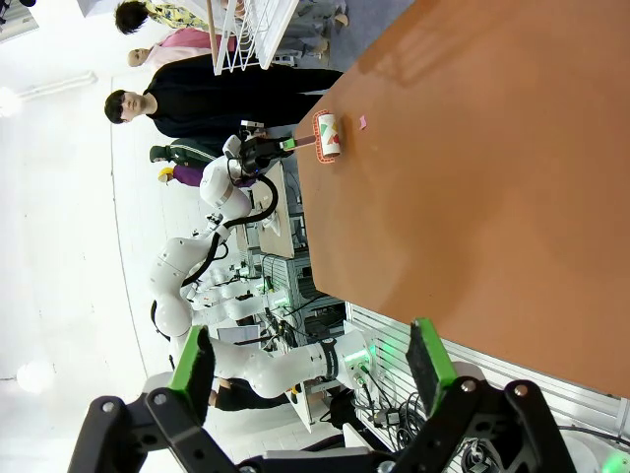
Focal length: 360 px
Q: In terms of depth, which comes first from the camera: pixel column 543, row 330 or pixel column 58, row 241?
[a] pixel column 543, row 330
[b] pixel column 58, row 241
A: [a]
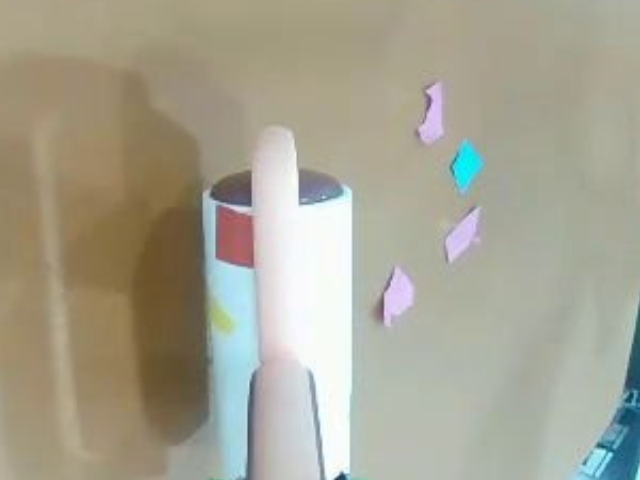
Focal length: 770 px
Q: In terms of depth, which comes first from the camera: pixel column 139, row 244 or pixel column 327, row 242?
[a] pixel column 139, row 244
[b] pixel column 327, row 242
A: [b]
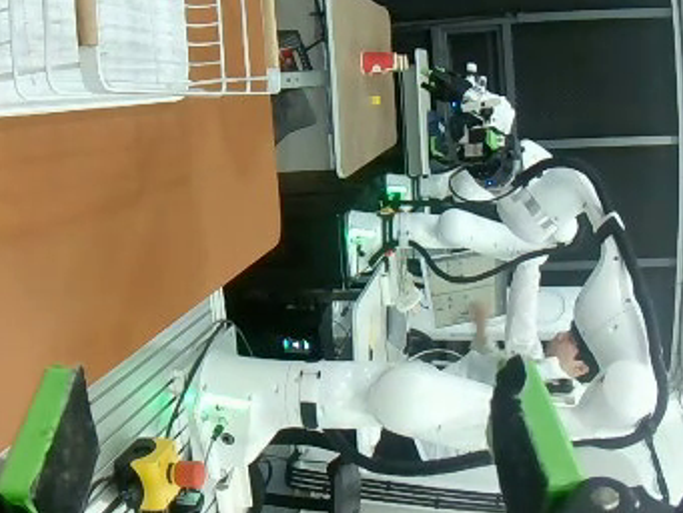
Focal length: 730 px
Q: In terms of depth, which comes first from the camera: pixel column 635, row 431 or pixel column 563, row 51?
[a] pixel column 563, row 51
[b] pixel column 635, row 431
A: [b]
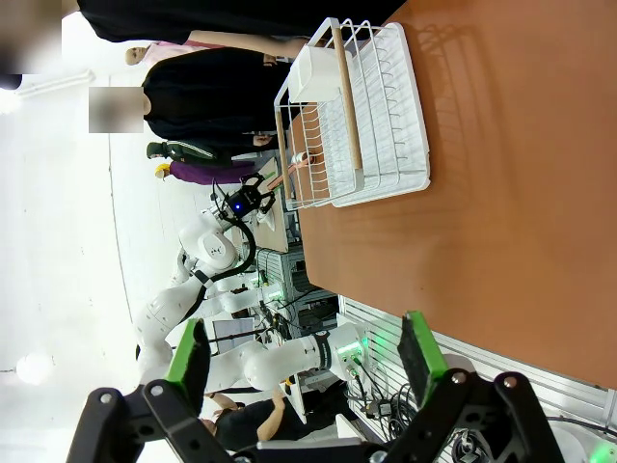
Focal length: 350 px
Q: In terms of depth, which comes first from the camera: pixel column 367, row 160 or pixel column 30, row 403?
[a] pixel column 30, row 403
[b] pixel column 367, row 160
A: [b]
